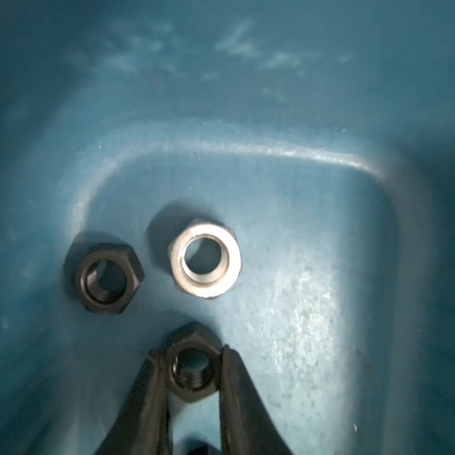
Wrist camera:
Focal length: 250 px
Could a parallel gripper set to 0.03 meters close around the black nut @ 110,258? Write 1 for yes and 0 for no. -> 1
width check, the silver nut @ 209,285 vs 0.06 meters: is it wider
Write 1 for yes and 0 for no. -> 0
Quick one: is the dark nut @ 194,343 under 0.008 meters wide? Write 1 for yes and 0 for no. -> 0
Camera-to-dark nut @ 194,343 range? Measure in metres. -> Approx. 0.088 meters.
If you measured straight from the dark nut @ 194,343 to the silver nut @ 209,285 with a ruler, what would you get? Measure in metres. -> Approx. 0.020 meters.
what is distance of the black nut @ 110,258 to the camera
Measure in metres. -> Approx. 0.084 meters.
